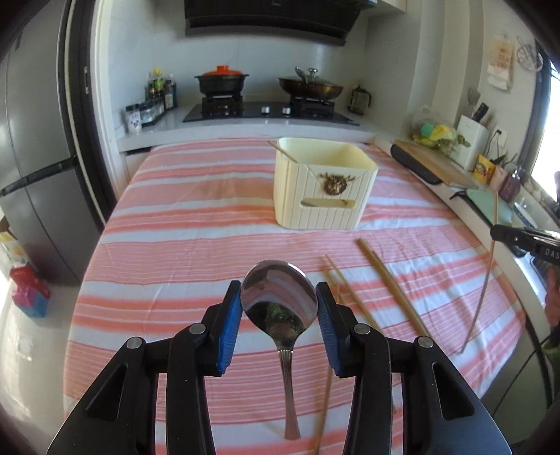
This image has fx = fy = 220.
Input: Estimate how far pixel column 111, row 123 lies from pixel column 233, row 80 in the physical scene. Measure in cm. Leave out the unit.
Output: 53.2
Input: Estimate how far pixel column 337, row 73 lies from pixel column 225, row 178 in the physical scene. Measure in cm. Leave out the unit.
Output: 114.1
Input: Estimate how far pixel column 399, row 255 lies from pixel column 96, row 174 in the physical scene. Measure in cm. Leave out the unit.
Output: 94.2
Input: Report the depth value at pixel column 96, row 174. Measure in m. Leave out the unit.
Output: 0.563
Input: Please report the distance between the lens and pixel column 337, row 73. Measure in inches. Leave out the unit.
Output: 42.5
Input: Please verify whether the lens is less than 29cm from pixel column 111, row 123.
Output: no
